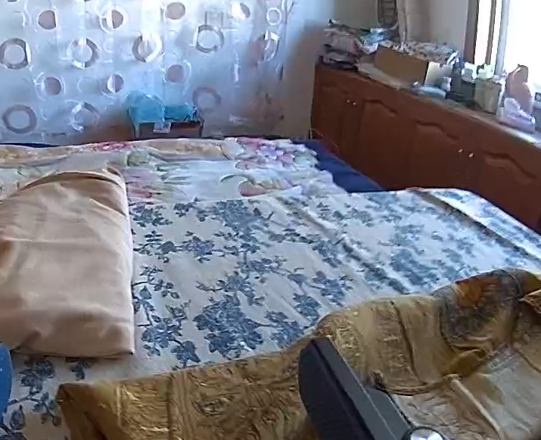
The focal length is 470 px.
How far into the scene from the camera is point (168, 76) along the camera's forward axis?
212.9 centimetres

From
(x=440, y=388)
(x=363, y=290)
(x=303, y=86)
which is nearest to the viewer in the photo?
(x=440, y=388)

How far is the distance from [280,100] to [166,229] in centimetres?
208.8

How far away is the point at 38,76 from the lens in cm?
182.8

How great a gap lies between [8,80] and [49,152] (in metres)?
0.751

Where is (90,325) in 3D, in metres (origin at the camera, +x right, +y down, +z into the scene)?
(-0.116, 0.069, 0.283)

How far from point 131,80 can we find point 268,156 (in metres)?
0.899

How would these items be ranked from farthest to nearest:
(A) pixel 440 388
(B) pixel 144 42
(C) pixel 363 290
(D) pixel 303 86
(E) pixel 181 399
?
(D) pixel 303 86, (B) pixel 144 42, (C) pixel 363 290, (A) pixel 440 388, (E) pixel 181 399

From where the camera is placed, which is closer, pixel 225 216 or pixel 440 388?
pixel 440 388

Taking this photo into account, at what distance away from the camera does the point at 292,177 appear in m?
1.434

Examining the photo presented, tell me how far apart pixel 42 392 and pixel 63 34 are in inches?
77.49

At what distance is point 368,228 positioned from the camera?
0.536 meters

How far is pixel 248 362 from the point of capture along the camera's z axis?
28.4 centimetres

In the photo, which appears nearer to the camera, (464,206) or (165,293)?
(165,293)

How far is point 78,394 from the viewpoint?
0.237m

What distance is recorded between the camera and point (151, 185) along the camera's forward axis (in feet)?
4.034

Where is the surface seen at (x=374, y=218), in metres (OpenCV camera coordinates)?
(0.127, -0.002, 0.560)

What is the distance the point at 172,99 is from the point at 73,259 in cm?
197.1

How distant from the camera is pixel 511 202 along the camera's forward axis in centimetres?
153.4

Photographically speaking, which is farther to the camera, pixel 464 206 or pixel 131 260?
pixel 464 206

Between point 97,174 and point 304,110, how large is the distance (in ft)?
7.204

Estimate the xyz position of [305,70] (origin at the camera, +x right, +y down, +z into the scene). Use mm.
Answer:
(213, -799, 2443)

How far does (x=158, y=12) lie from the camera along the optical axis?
1976 mm
